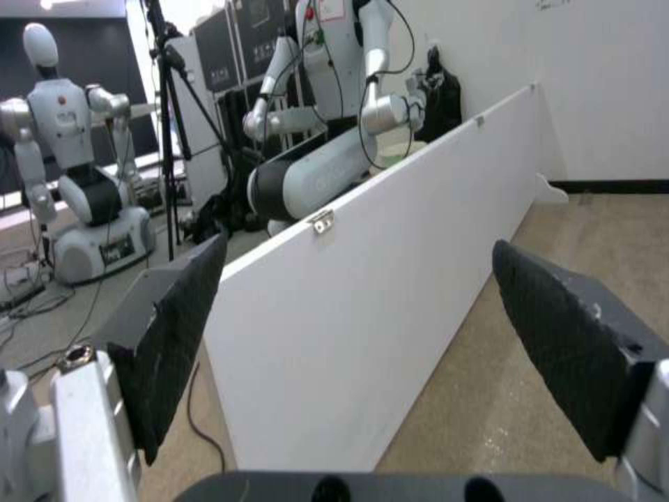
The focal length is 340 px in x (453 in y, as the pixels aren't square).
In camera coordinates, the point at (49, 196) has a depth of 201.9 centimeters.
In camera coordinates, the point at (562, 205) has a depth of 149.9 centimeters.
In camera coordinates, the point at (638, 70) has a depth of 135.3 centimeters.
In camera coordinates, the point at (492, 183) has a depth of 109.3 centimeters.
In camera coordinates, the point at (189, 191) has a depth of 287.3 centimeters.
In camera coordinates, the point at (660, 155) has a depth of 136.5 centimeters.
